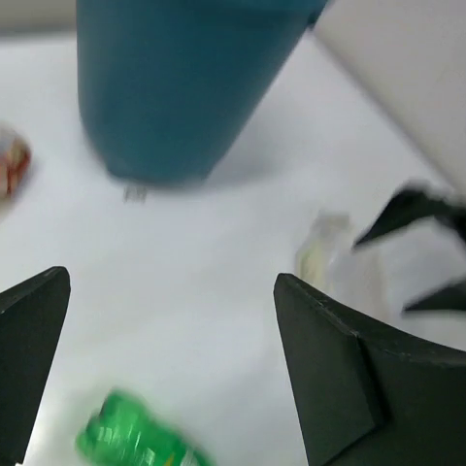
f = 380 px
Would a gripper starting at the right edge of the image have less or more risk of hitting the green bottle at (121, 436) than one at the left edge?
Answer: less
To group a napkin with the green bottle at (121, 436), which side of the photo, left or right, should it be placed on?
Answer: left
